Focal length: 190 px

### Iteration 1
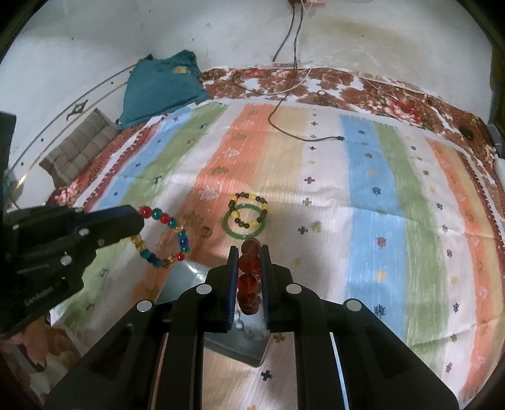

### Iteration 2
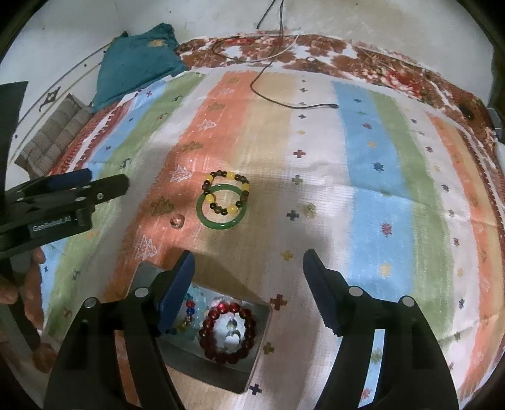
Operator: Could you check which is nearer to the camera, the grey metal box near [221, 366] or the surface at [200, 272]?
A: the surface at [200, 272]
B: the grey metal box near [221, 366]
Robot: B
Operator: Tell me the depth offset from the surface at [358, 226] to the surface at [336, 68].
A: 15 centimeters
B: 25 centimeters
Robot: B
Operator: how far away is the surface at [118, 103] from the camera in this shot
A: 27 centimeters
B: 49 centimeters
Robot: B
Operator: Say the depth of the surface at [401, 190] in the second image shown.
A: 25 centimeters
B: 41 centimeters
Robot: A
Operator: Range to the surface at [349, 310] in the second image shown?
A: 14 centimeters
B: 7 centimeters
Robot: B
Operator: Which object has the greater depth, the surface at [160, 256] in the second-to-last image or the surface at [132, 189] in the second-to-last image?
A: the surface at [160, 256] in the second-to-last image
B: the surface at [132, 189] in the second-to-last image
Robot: B
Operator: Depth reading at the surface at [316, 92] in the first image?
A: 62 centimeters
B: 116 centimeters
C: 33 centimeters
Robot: A
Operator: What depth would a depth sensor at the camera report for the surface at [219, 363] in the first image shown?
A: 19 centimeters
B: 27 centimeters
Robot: A
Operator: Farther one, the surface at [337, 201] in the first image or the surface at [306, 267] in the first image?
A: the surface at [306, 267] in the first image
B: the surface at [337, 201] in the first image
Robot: B
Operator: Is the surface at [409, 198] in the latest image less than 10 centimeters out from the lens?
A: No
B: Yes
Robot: A
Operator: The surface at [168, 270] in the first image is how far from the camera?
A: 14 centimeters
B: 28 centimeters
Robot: B
